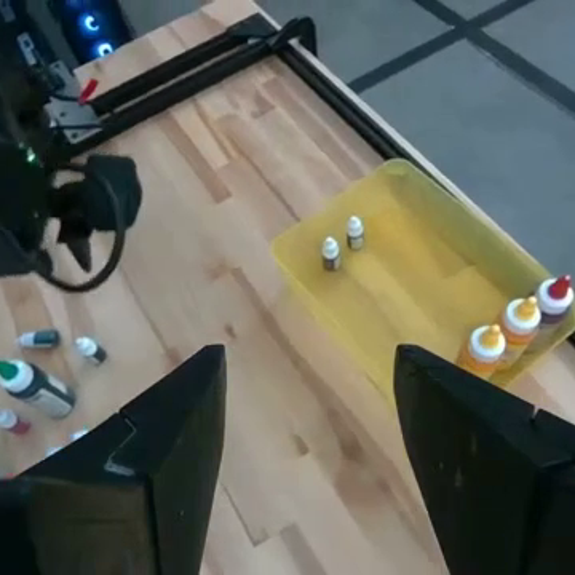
[request] Say whether I should move up or down, in my camera's view, to point at the small bottle at (x=31, y=385). Use a full sentence.
[reply] In the wrist camera image, pointing straight at the small bottle at (x=31, y=385) requires the gripper to move down.
[request] So how far away from us is the small bottle at (x=31, y=385) in this picture (cm)? Use a full sentence.
[reply] The camera depth at the small bottle at (x=31, y=385) is 48.4 cm.
[request] do i go right to grab the small bottle at (x=31, y=385)? Answer yes or no.
[reply] No
